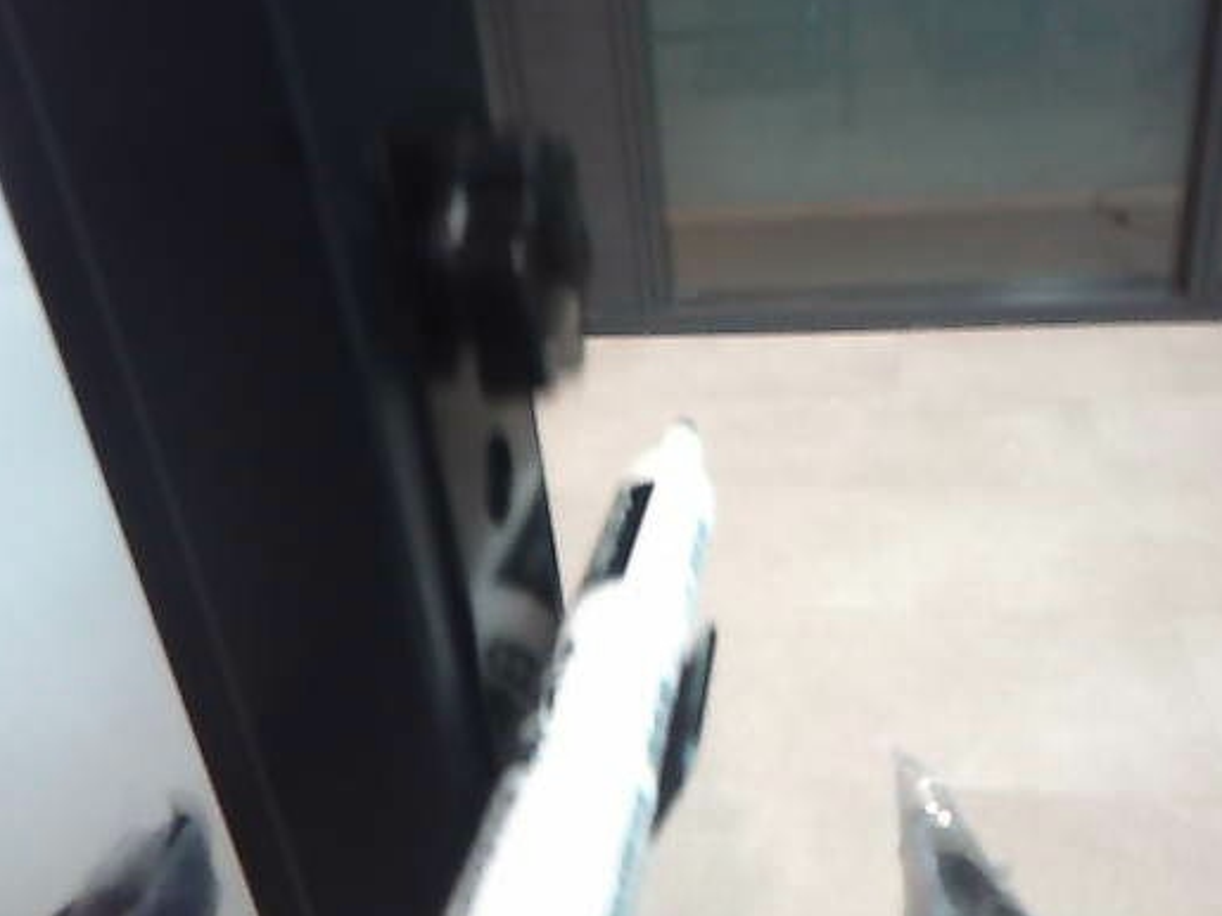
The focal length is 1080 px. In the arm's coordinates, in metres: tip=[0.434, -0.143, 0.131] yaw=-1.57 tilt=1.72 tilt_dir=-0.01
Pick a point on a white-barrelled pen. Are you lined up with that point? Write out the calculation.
White-barrelled pen: pixel (608, 717)
Spot straight below the gripper: (553, 827)
Gap right in the image ≈ 0.005 m
Gap up in the image ≈ 0.011 m
Image right, in the arm's axes = (cos(yaw), sin(yaw)) = (cos(-1.57), sin(-1.57)) = (0.001, -1.000)
Image up, in the arm's axes = (-sin(yaw), cos(yaw)) = (1.000, 0.001)
Move = gap right × image right + gap up × image up = 0.005 × (0.001, -1.000) + 0.011 × (1.000, 0.001) = (0.011, -0.005) m
Goal = tip + move = (0.434, -0.143) + (0.011, -0.005) = (0.445, -0.148) m
Length of the move = √(0.011² + (-0.005)²) = 0.012 m
Lined up (within 0.02 m)? 0.012 < 0.02, so yes
